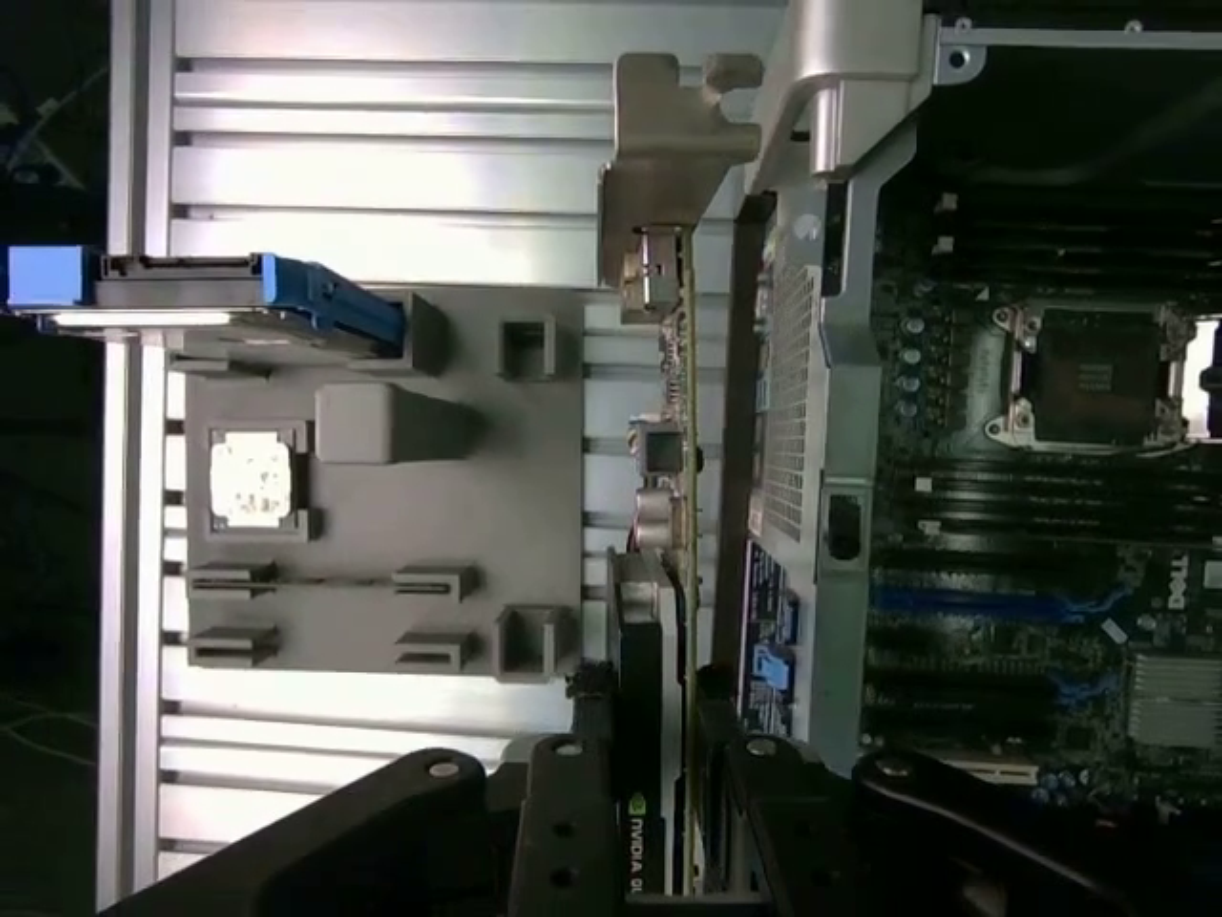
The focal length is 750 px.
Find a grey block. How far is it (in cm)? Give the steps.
Pixel: (371, 421)
Opposite edges: (399, 386), (399, 463)
Apparent size = 463 − 386 = 77 px
Actual size ≈ 2.7 cm
Depth = focal length × actual size ÷ apparent size = 750 × 2.7 ÷ 77 = 26.3 cm
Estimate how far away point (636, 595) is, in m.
0.144
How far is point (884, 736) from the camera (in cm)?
38.1
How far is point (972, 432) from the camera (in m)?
0.372
